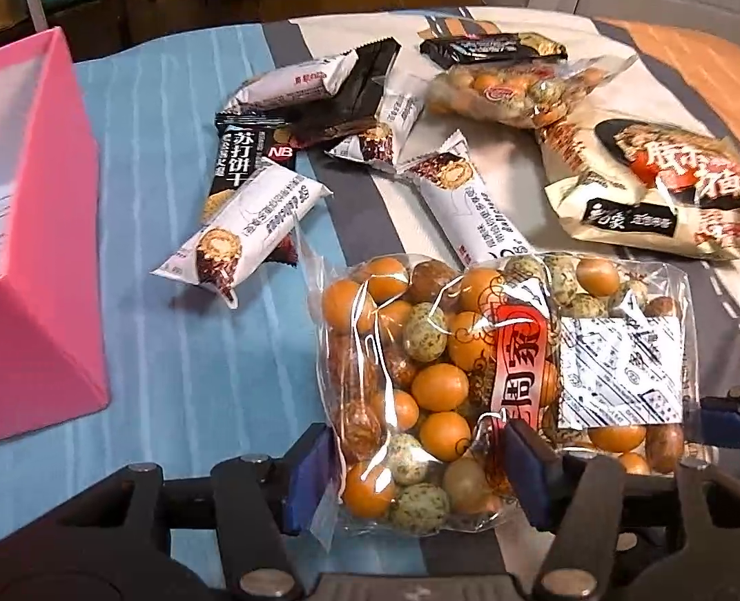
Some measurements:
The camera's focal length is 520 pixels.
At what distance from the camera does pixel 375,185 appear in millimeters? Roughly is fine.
316

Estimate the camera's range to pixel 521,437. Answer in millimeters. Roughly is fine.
125

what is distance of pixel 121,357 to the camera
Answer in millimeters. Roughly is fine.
248

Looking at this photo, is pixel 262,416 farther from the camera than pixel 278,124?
no

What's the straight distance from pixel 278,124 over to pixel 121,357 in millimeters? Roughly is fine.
182

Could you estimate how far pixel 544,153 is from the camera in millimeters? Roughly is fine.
310

